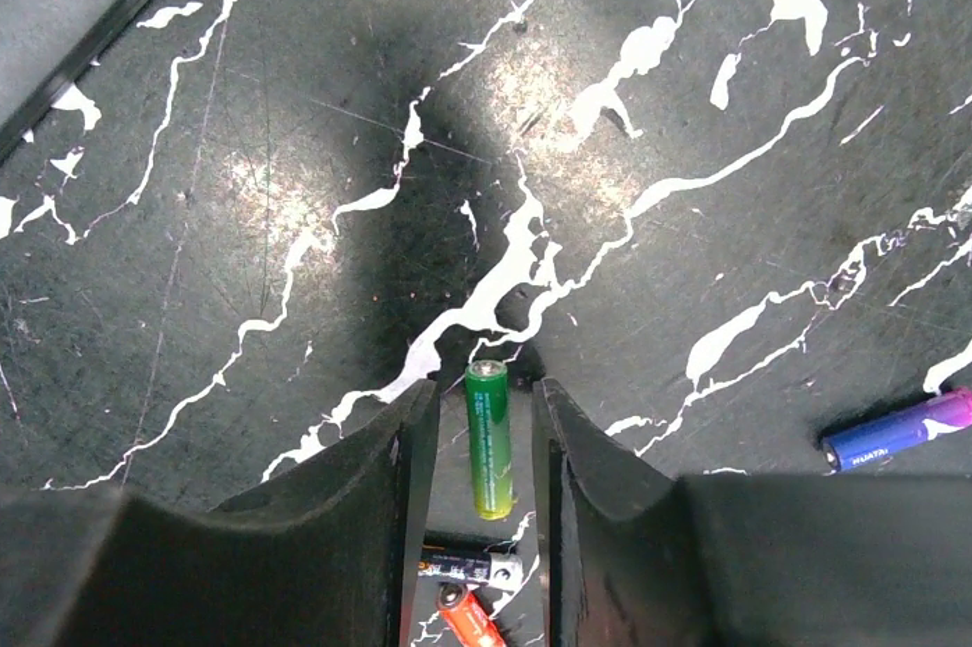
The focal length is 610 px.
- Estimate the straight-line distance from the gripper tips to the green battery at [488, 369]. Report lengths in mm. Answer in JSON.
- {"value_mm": 6}
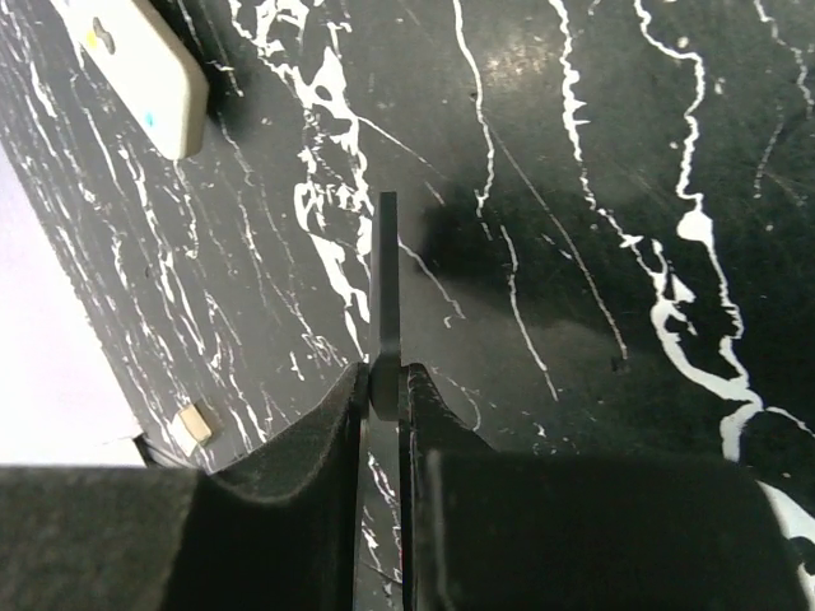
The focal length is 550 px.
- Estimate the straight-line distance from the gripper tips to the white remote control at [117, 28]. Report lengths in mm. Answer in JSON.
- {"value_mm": 196}
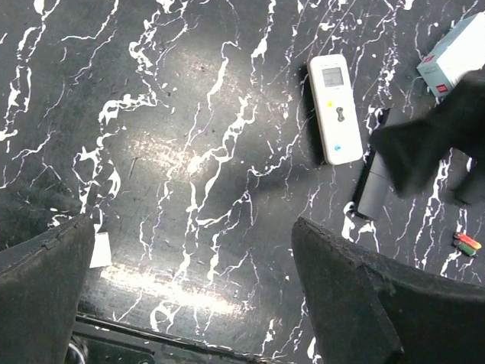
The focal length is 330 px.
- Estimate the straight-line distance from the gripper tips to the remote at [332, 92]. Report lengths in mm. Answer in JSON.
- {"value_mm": 321}
